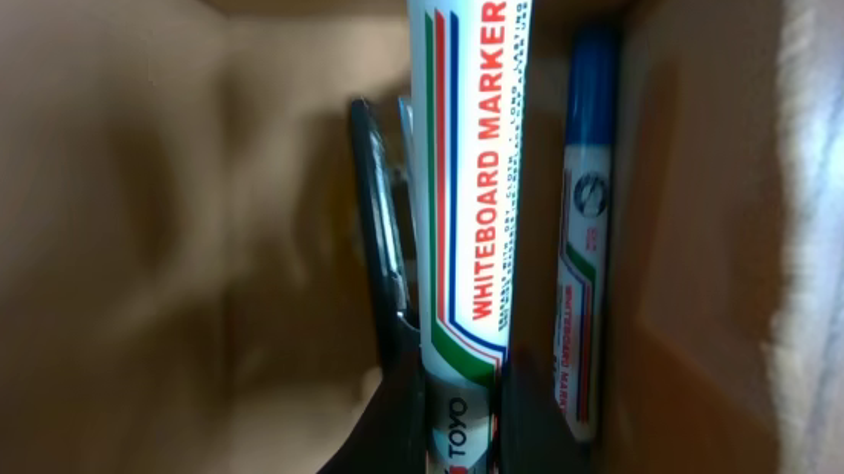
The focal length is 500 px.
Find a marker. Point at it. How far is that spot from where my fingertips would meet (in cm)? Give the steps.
Where the fingertips would meet: pixel (448, 375), depth ≈ 9.5 cm
Marker: pixel (587, 188), depth ≈ 15.7 cm
Forward = object depth − fingertip depth = 15.7 − 9.5 = 6.2 cm
Right of the fingertips ≈ 4.3 cm
Down from the fingertips ≈ -3.7 cm
Straight-line distance = √(forward² + right² + down²) = √(6.2² + 4.3² + (-3.7)²) = 8.4 cm
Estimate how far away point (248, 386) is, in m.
0.176
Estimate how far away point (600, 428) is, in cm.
16.7
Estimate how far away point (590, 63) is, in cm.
15.3
